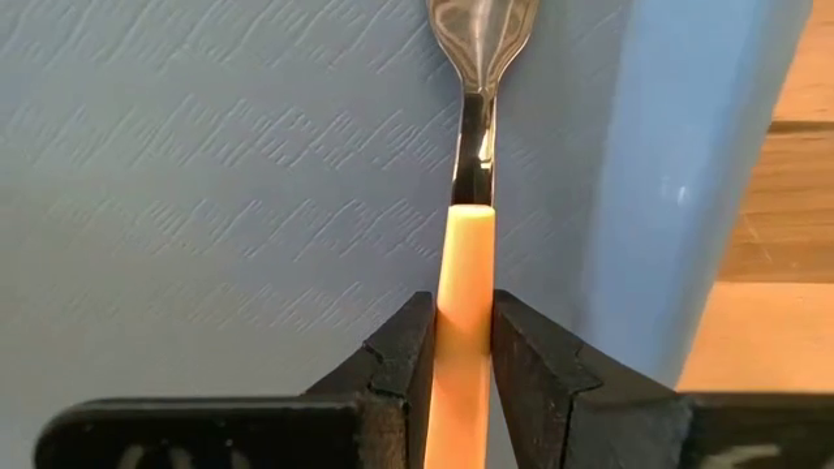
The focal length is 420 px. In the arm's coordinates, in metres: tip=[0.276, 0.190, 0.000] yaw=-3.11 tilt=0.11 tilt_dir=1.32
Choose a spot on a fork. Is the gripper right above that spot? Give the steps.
Fork: at (472, 143)
Going straight down, the gripper lands at: (465, 307)
Error right in the image: about 0.000 m
Error up in the image: about 0.041 m
Image right, in the arm's axes = (cos(yaw), sin(yaw)) = (cos(-3.11), sin(-3.11)) = (-1.000, -0.032)
Image up, in the arm's axes = (-sin(yaw), cos(yaw)) = (0.032, -1.000)
Move = error right * image right + error up * image up = 0.000 * (-1.000, -0.032) + 0.041 * (0.032, -1.000) = (0.001, -0.041) m
Target = tip + move = (0.276, 0.190) + (0.001, -0.041) = (0.277, 0.149) m
Distance to move = sqrt(0.001^2 + (-0.041)^2) = 0.041 m
Lined up (within 0.02 m)? 0.041 >= 0.02, so no
